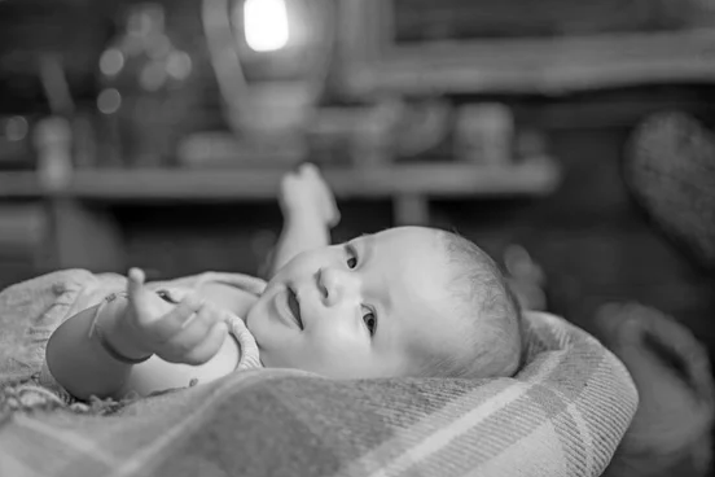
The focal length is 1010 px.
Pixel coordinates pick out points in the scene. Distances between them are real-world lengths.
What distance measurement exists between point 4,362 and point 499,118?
1637 mm

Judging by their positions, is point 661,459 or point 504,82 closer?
point 661,459

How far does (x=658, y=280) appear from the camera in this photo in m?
2.48

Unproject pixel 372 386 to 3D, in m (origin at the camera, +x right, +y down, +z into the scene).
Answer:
(0.01, 0.12, 0.79)

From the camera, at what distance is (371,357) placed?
3.20 feet

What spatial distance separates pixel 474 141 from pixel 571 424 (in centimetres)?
157

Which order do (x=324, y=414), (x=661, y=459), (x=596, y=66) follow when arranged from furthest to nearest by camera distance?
(x=596, y=66) → (x=661, y=459) → (x=324, y=414)

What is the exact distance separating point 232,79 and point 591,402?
6.53 feet

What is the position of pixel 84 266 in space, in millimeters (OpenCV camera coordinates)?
(-699, 71, 2576)

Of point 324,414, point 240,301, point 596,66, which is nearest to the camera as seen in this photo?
point 324,414

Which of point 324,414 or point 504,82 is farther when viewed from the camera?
point 504,82

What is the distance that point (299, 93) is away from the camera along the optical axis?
8.31ft

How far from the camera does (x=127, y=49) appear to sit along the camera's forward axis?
8.69 feet

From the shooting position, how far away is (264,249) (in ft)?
8.82

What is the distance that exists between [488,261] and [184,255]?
1.81m

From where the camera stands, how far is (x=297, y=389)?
0.75 meters

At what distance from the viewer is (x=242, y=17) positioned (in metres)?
2.53

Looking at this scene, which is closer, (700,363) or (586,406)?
(586,406)

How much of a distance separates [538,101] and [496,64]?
140 millimetres

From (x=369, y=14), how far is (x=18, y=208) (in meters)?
1.01

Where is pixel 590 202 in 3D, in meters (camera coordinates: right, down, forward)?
(0.58, -0.09, 2.50)

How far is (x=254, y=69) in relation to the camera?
2.60 metres

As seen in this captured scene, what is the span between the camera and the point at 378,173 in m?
2.28
